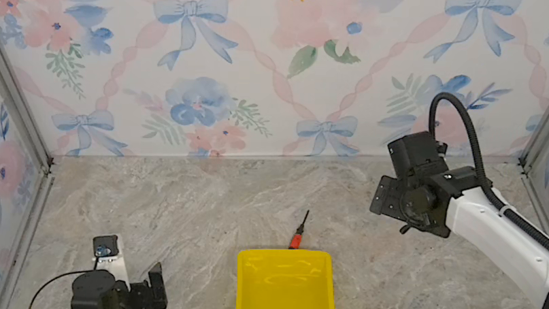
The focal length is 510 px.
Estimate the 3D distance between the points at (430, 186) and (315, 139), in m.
0.57
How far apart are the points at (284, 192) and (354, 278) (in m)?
0.26
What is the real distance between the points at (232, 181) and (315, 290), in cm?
38.0
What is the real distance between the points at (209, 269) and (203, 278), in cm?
2.4
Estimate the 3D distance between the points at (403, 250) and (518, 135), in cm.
44.2
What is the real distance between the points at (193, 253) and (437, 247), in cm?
51.4
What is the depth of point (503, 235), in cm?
58.3
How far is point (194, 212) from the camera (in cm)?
112.9
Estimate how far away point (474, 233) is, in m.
0.61
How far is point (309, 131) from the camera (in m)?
1.20
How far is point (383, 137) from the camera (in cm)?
121.5
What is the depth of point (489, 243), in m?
0.60
